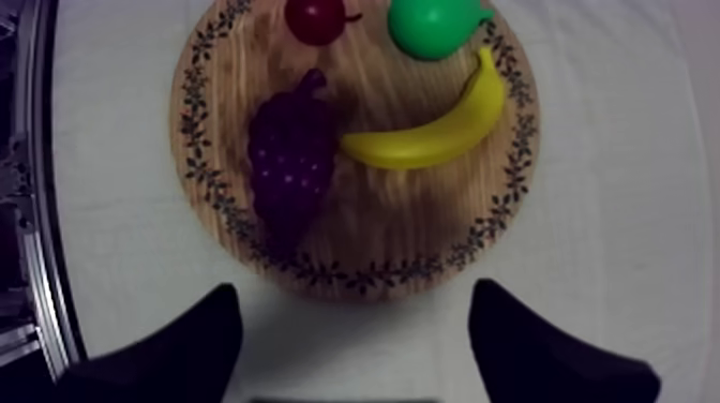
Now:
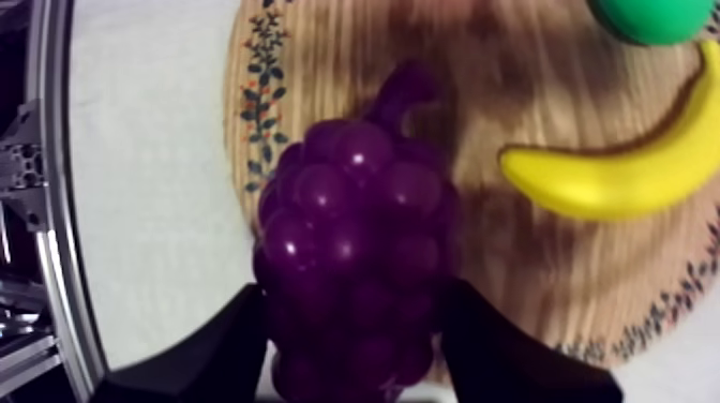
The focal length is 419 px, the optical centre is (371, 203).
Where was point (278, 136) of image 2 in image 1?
[204, 142]
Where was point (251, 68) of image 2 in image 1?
[186, 101]
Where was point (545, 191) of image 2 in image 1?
[367, 153]
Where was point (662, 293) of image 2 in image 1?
[477, 218]
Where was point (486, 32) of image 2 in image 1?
[327, 68]
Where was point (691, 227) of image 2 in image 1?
[489, 172]
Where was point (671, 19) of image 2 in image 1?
[438, 39]
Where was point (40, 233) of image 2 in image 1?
[26, 235]
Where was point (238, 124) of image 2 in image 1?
[179, 136]
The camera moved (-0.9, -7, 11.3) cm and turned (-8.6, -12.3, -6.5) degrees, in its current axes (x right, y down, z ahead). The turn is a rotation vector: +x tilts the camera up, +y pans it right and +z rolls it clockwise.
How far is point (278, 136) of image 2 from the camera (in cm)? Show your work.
Same point in image 1: (204, 142)
Lens distortion: too large to triangulate
Estimated depth ~ 19.5 cm
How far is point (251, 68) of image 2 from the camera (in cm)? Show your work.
Same point in image 1: (186, 101)
Lens distortion: too large to triangulate
Estimated depth ~ 19.0 cm
